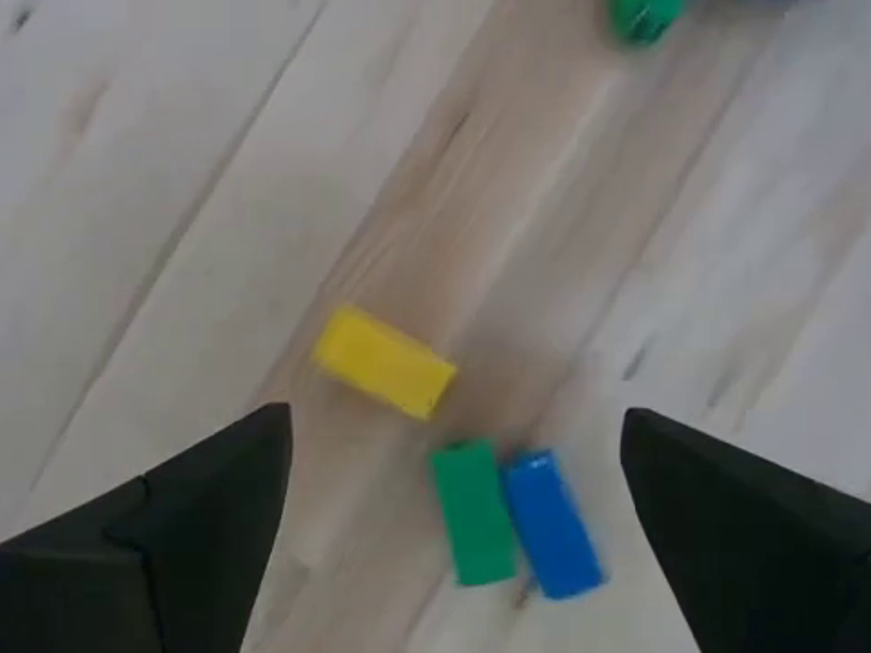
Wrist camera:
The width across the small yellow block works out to 2 cm.
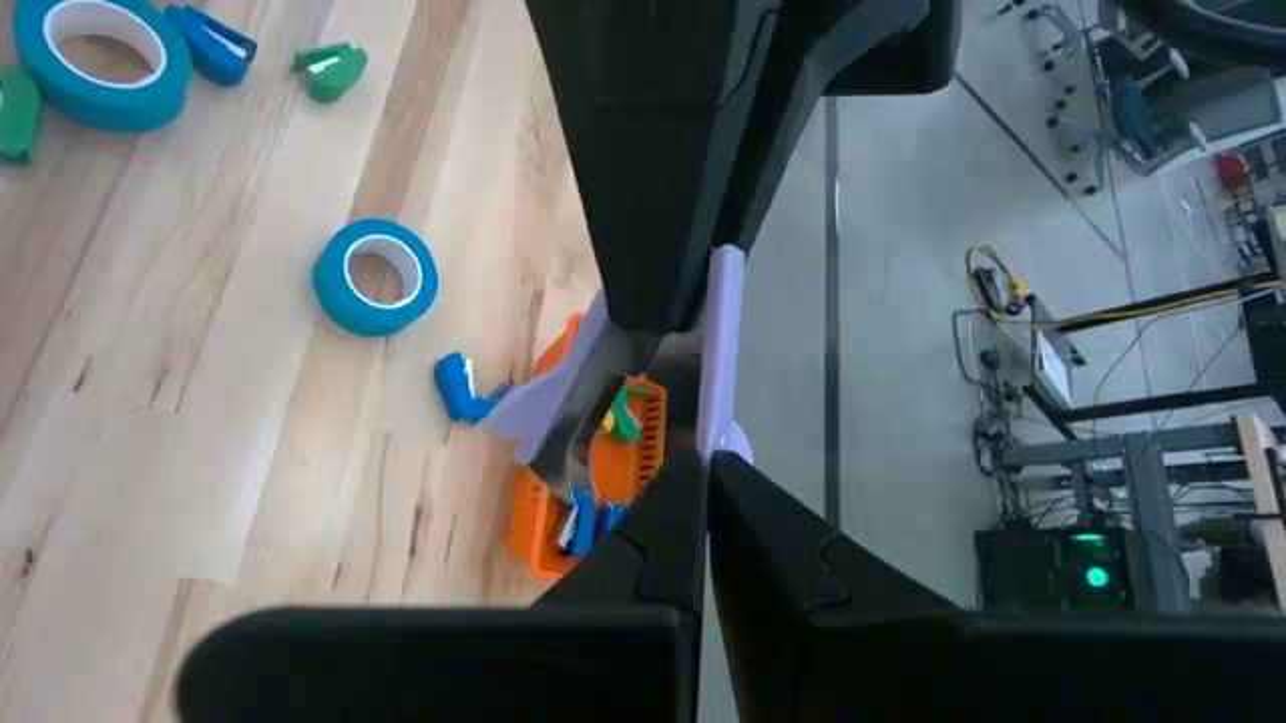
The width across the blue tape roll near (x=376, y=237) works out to 6 cm.
